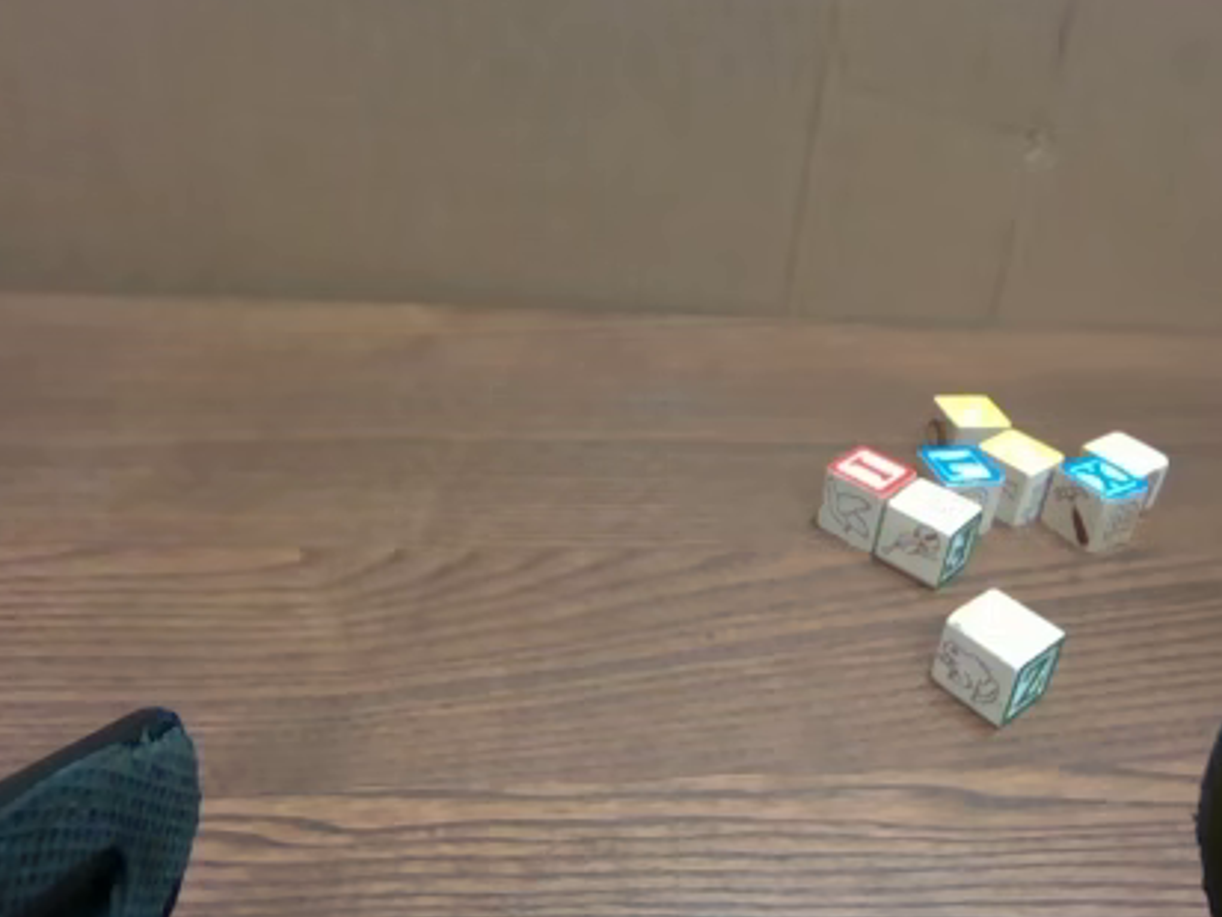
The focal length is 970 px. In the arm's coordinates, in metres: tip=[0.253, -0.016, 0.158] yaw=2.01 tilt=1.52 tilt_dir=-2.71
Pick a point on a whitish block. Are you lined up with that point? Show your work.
Whitish block: at (998, 654)
Going straight down, the gripper lands: below the image
Offset right in the image: about 0.124 m
Offset up in the image: about 0.181 m
Image right, in the arm's axes = (cos(yaw), sin(yaw)) = (cos(2.01), sin(2.01)) = (-0.425, 0.905)
Image up, in the arm's axes = (-sin(yaw), cos(yaw)) = (-0.905, -0.425)
Move = offset right * image right + offset up * image up = 0.124 * (-0.425, 0.905) + 0.181 * (-0.905, -0.425) = (-0.217, 0.035) m
Goal = tip + move = (0.253, -0.016) + (-0.217, 0.035) = (0.036, 0.019) m
Length of the move = sqrt((-0.217)^2 + 0.035^2) = 0.220 m
Lined up (within 0.02 m)? 0.220 >= 0.02, so no
